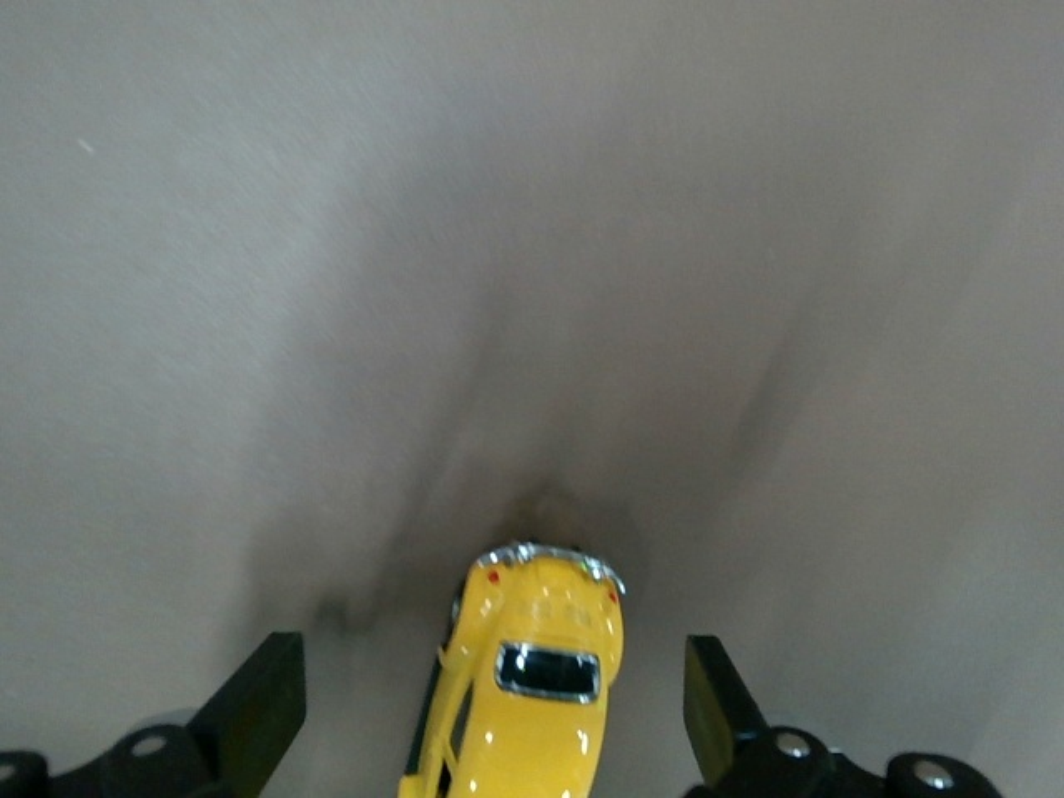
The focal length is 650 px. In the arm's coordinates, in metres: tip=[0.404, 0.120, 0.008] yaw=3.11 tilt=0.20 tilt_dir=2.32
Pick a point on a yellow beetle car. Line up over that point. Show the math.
Yellow beetle car: at (532, 682)
Where the gripper would land: (496, 649)
Error right in the picture ~ 0.006 m
Error up in the picture ~ 0.008 m (measured parallel to the ground, though from here the point appears below the landing spot)
Picture right, in the arm's axes = (cos(yaw), sin(yaw)) = (cos(3.11), sin(3.11)) = (-1.000, 0.032)
Picture up, in the arm's axes = (-sin(yaw), cos(yaw)) = (-0.032, -1.000)
Move = error right * picture right + error up * picture up = 0.006 * (-1.000, 0.032) + 0.008 * (-0.032, -1.000) = (-0.006, -0.008) m
New position = tip + move = (0.404, 0.120) + (-0.006, -0.008) = (0.398, 0.112) m
Length of the move = sqrt((-0.006)**2 + (-0.008)**2) = 0.010 m
Lined up to begin with (within 0.02 m)? 0.010 < 0.02, so yes
